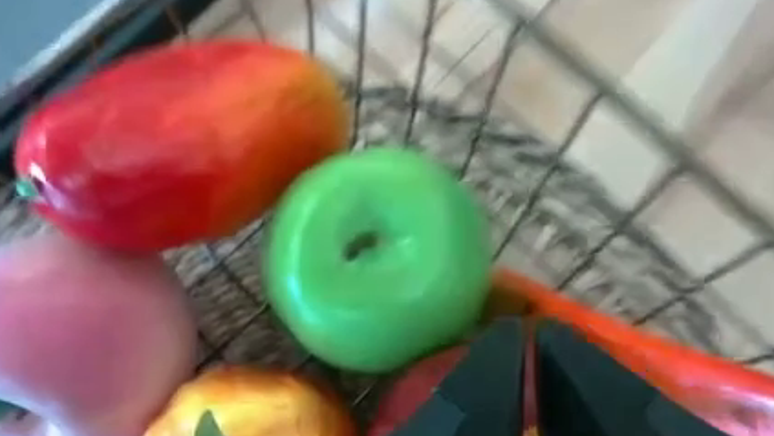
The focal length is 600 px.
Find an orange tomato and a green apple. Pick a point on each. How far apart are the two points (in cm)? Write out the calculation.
Orange tomato: at (251, 422), depth: about 17.8 cm
Green apple: at (376, 257), depth: about 18.3 cm
Gap across the image: about 6.2 cm
Depth gap = 18.3 - 17.8 = 0.5 cm
Total distance = sqrt(gap across the image^2 + depth gap^2) = sqrt(6.2^2 + 0.5^2) = 6.2 cm
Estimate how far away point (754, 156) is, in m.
0.29
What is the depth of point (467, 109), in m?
0.29
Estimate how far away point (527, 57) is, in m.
0.30
